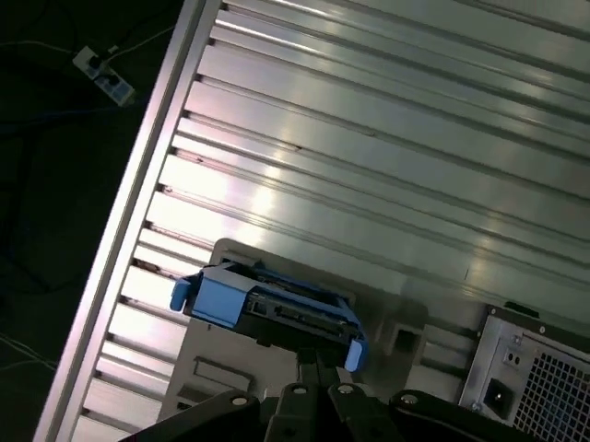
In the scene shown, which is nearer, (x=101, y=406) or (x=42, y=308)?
(x=101, y=406)

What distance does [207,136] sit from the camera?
37.5 cm

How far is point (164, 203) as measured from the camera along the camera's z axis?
0.372 metres

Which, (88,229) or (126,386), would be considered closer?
(126,386)

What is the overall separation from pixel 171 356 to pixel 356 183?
10.04 inches

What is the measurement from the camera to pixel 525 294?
358mm

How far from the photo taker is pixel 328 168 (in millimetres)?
370

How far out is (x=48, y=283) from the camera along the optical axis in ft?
4.004

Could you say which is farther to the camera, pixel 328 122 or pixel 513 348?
pixel 328 122

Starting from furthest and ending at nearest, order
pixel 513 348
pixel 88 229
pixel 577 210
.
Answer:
pixel 88 229, pixel 577 210, pixel 513 348

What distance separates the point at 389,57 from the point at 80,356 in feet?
1.448

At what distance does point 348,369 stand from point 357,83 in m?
0.286

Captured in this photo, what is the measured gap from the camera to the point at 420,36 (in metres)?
0.371

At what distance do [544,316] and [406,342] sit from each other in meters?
0.148

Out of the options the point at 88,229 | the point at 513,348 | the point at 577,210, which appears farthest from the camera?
the point at 88,229

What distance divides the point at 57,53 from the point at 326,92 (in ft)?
4.208

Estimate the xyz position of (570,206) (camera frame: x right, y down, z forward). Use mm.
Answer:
(276, -18, 360)

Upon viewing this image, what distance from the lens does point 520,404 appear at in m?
0.288

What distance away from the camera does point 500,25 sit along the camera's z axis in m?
0.368

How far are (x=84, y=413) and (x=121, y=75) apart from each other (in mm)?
1170

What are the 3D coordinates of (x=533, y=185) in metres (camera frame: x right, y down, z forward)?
(0.241, -0.040, 0.363)

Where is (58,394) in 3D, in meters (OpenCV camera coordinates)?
(-0.237, 0.172, 0.366)

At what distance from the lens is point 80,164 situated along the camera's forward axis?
122.2 centimetres
